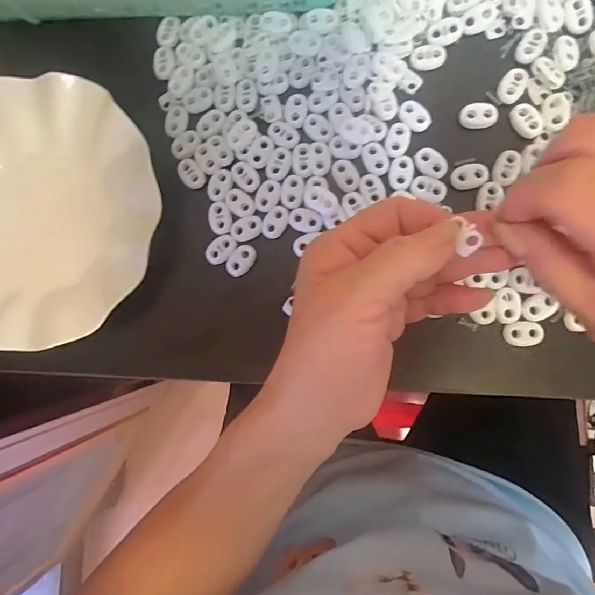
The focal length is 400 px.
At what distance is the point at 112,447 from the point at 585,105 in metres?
0.983

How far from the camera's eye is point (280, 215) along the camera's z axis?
0.893ft

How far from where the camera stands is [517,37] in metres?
0.261

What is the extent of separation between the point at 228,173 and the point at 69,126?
12.0cm

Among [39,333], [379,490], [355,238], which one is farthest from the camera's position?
[379,490]

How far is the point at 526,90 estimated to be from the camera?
26.0cm

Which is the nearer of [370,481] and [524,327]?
[524,327]

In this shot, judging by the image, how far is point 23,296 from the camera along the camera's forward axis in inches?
11.44

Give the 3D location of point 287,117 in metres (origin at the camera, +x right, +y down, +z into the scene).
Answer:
(-0.007, -0.123, 0.275)

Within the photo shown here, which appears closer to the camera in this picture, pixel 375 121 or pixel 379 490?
pixel 375 121

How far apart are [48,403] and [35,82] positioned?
1.670ft

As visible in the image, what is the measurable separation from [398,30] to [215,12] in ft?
0.410

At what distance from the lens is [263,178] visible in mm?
276

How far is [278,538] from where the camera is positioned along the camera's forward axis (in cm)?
29.2

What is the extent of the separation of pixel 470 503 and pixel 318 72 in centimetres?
34.2

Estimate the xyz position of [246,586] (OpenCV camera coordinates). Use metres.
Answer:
(-0.033, 0.185, 0.258)

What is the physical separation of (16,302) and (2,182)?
3.68 inches

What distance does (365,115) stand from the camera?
10.54 inches

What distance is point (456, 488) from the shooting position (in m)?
0.335

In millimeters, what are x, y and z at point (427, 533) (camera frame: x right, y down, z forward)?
(87, 158, 270)

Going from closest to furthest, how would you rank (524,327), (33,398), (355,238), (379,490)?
(355,238) → (524,327) → (379,490) → (33,398)

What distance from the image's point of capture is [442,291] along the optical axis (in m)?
0.212
